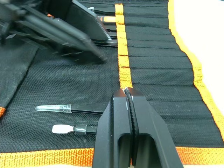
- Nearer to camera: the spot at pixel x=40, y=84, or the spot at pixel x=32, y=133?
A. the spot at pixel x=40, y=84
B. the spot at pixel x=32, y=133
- B
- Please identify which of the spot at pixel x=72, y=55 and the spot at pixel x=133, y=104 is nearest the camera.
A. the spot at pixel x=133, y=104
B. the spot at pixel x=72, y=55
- A
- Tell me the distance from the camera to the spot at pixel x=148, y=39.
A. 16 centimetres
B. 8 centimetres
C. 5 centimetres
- A
